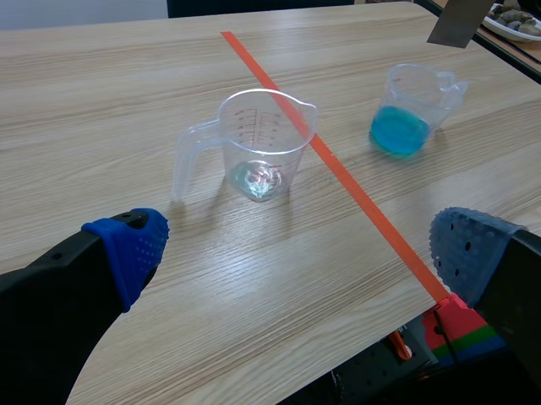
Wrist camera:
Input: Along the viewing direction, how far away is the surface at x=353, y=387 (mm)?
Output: 464 millimetres
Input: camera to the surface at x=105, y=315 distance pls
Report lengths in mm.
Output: 84 millimetres
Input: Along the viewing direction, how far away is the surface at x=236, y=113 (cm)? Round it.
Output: 35 centimetres
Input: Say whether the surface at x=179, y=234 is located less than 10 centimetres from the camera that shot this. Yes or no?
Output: no
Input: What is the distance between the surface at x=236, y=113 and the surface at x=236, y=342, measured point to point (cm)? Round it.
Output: 22 centimetres
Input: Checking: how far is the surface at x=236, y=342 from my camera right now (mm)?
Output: 278 millimetres
